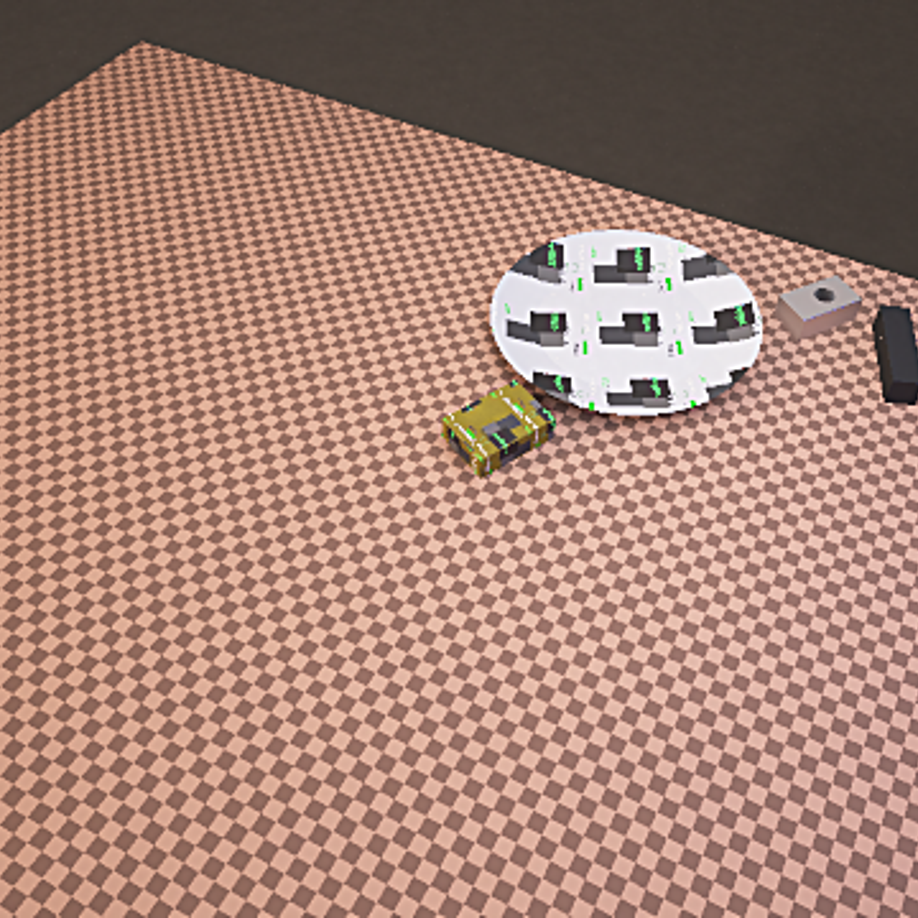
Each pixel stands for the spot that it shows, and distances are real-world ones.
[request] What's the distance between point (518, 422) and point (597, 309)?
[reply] approximately 0.19 m
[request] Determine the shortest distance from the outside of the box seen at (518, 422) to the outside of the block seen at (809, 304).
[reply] approximately 0.28 m
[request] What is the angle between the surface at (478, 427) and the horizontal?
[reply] approximately 0°
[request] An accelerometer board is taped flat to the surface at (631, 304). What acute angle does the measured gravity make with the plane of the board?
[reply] approximately 90°
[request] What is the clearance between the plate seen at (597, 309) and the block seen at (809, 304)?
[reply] approximately 0.02 m
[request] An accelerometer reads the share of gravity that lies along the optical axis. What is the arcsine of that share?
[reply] approximately 50°
